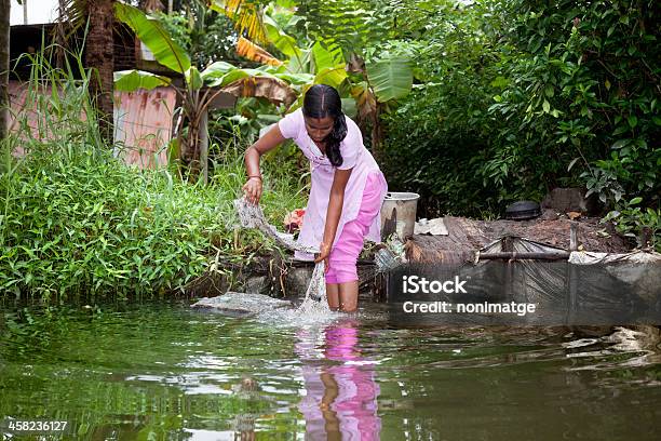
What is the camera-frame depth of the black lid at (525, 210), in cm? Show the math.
Edges: (505, 211), (540, 210)
Real size across the view: about 34.9 cm
Size in the image = sqrt((540 - 505)^2 + (211 - 210)^2) = 35 px
Focal length: about 790 px
Depth = focal length * real size / size in the image = 790 * 34.9 / 35 = 787.7 cm
